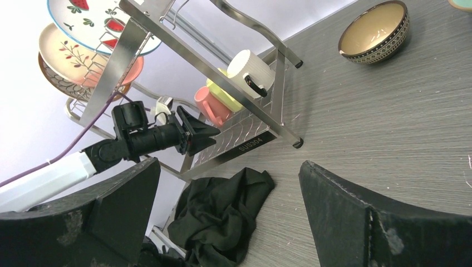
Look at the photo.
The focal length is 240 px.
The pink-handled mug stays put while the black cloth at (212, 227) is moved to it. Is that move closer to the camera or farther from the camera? Farther.
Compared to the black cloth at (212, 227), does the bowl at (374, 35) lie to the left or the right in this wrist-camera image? Right.
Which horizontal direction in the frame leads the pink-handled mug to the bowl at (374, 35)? Right.
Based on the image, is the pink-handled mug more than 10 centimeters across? No.
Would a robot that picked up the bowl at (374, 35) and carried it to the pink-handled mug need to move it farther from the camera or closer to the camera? Farther.
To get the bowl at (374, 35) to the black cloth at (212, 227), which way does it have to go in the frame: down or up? Down.
